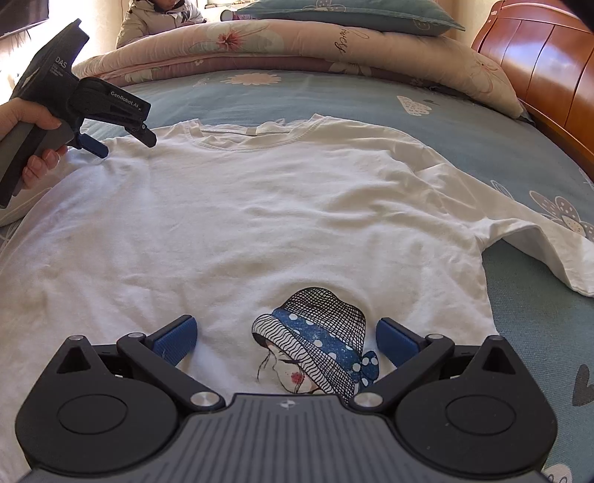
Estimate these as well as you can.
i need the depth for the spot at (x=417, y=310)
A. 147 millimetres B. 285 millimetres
A.
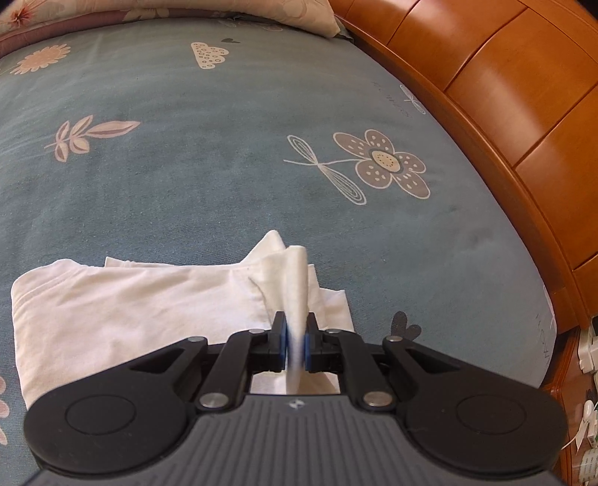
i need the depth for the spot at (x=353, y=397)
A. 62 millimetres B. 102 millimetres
A.
